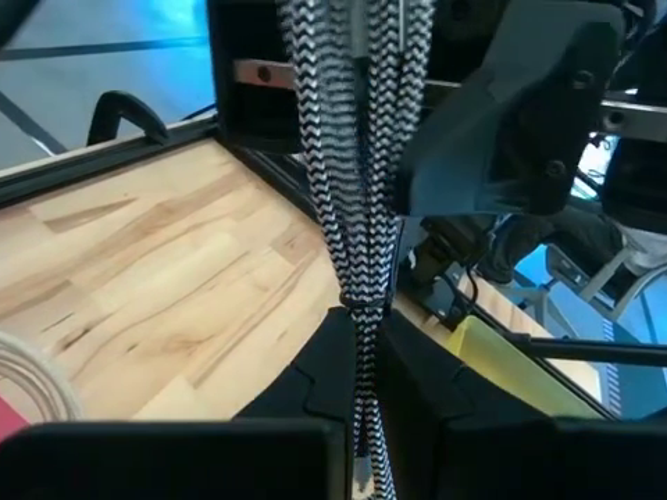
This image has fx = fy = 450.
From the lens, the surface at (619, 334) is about 295.8 centimetres away.
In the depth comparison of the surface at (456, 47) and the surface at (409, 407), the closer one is the surface at (409, 407).
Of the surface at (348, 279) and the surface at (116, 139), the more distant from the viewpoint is the surface at (116, 139).
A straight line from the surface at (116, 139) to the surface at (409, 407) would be 56.5 centimetres long.
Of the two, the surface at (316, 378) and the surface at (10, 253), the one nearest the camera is the surface at (316, 378).
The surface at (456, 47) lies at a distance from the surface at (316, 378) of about 12.6 centimetres.
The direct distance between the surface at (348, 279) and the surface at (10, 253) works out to 40.7 centimetres.
